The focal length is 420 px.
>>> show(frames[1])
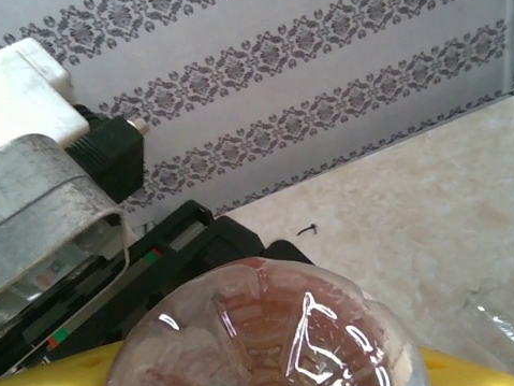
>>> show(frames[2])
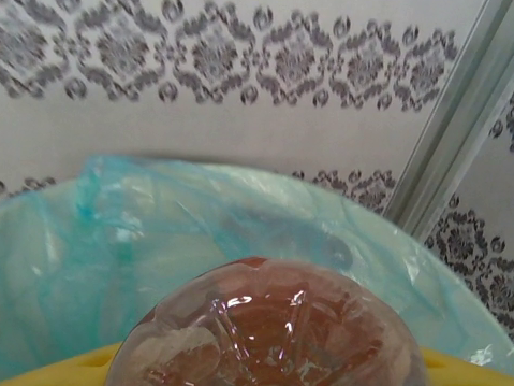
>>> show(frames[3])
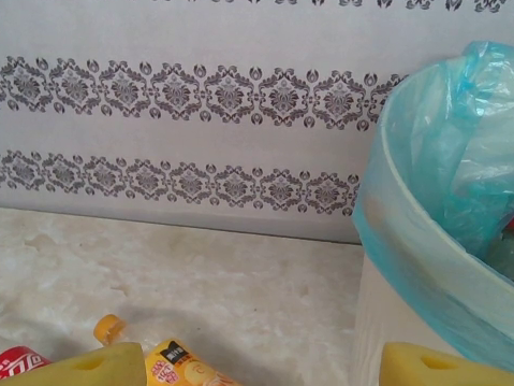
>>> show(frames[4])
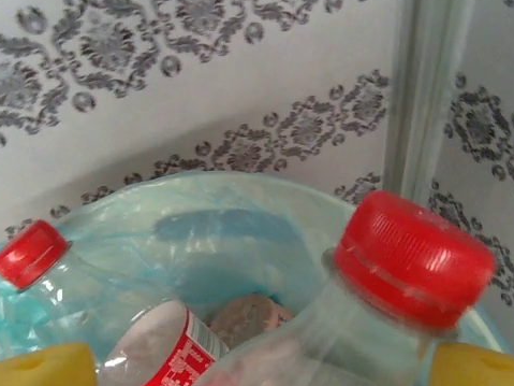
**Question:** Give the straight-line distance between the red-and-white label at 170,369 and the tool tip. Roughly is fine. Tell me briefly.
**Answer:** That's about 5 inches.

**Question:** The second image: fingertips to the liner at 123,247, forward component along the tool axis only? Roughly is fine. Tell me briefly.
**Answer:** Looks like 5 inches.

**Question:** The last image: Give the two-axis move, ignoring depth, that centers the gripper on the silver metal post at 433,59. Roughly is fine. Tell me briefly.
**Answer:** Slide 5 inches right and 1 inch up.

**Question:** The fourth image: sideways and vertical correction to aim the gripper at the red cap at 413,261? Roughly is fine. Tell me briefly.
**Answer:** Slide 1 inch right and 1 inch up.

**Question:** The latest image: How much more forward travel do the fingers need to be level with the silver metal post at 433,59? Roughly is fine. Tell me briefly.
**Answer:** Roughly 11 inches ahead of the tips.

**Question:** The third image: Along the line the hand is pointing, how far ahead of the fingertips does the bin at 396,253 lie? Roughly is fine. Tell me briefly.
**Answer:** Something like 5 inches.

